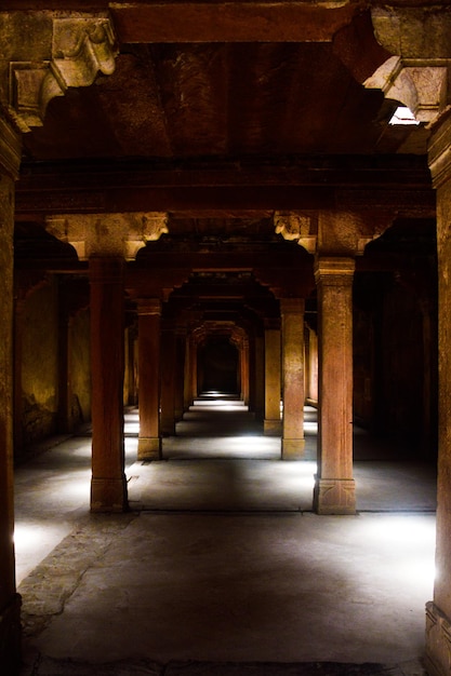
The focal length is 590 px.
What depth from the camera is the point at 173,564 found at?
5.43 metres

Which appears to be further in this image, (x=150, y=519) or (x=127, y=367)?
(x=127, y=367)

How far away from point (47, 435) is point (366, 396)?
872 cm

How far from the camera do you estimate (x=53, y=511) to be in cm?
751

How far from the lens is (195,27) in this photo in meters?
3.29

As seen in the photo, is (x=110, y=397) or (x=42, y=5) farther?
(x=110, y=397)

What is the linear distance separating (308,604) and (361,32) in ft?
12.8

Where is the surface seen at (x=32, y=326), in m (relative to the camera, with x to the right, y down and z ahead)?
(-4.56, -0.27, 14.03)

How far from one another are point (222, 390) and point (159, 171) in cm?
3406

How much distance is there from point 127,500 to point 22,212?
3.82 metres

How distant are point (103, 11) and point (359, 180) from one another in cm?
429

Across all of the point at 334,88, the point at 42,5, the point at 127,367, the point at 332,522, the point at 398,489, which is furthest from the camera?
the point at 127,367

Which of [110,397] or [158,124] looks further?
[110,397]

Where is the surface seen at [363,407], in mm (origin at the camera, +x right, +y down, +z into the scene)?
(3989, 2010, 17062)

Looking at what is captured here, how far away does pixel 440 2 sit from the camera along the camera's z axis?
3.03 m

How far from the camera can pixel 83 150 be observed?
6297 mm

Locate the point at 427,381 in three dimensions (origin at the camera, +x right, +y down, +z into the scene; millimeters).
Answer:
(4058, 879, 11883)

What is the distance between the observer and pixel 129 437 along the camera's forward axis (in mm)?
15000

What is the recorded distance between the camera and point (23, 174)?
6.77 metres

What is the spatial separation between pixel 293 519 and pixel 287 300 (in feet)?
17.9

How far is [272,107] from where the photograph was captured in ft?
17.1

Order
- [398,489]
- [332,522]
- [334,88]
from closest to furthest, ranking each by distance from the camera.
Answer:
[334,88]
[332,522]
[398,489]

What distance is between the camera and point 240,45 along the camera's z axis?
13.8 feet
